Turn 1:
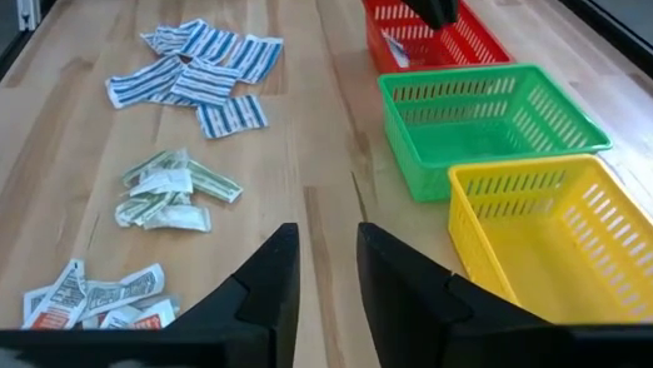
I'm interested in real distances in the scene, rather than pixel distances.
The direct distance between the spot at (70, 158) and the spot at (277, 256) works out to 0.35 m.
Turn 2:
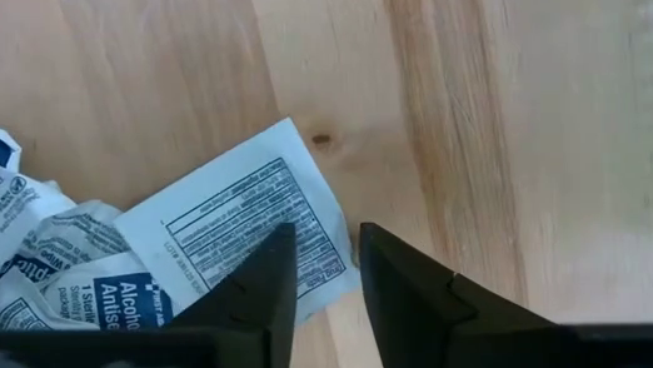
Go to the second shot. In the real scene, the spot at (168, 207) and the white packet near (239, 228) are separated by 0.02 m, point to point.
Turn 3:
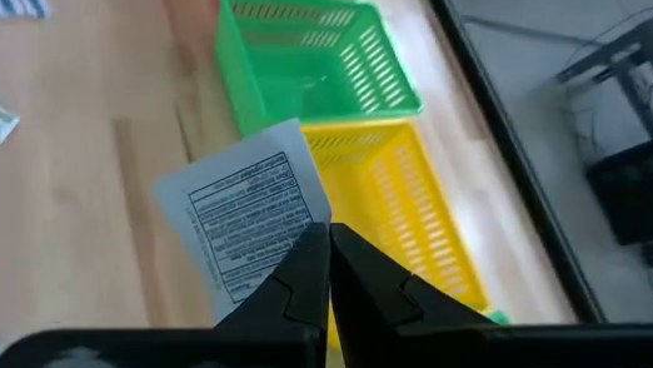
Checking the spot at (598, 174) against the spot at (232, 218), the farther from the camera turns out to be the spot at (598, 174).
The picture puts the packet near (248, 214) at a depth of 0.11 m.
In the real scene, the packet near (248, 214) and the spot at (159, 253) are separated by 0.16 m, point to point.
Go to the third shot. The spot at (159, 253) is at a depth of 0.24 m.
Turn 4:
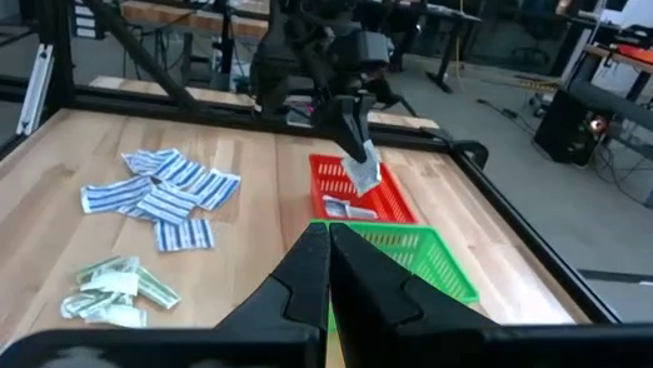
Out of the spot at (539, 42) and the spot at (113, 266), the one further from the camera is the spot at (539, 42).
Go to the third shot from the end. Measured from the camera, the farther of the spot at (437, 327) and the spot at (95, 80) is the spot at (95, 80).
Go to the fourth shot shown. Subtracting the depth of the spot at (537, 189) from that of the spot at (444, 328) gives -2.80 m.
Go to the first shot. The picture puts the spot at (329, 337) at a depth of 0.26 m.
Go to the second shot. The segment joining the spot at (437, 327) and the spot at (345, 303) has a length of 0.06 m.
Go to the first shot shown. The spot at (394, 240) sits 0.09 m from the camera.
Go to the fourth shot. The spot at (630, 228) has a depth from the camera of 2.63 m.
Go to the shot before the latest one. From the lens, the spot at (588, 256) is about 2.14 m away.
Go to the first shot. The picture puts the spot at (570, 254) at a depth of 0.31 m.
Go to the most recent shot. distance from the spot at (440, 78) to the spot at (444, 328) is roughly 5.12 m
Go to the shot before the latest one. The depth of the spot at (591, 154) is 2.55 m.
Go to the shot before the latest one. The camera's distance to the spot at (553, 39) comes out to 3.00 m.
